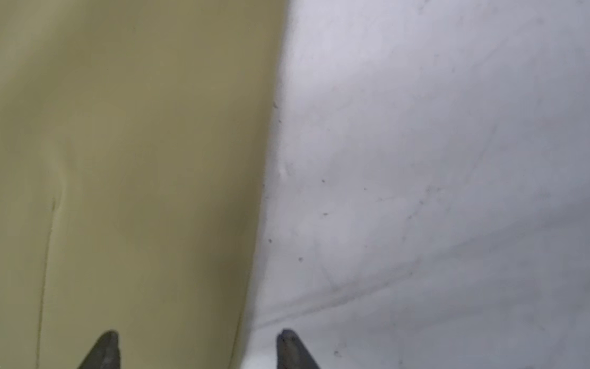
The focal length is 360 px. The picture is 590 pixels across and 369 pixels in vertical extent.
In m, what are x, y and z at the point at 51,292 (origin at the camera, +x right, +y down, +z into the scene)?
(-0.113, 0.048, 0.149)

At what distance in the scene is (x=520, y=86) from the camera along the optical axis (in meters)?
0.128

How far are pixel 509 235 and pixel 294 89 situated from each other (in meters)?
0.077

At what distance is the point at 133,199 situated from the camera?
14.5 centimetres

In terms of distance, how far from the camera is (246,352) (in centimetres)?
13.6

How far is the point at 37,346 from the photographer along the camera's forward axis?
0.149 meters

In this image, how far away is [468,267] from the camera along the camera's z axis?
128 mm

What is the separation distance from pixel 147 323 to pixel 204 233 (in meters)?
0.043

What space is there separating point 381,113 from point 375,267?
4.8 cm

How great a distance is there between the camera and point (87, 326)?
0.146m

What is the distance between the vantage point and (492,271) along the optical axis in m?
0.127

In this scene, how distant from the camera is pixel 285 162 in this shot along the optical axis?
137mm

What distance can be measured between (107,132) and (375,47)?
11.5cm

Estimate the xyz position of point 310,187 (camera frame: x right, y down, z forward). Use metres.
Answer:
(0.004, 0.000, 0.135)

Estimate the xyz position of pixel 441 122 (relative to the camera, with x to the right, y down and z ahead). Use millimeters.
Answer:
(44, -19, 130)

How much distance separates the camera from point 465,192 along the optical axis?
129 mm

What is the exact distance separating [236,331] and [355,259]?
0.049 meters

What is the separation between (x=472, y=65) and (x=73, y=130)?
0.527ft
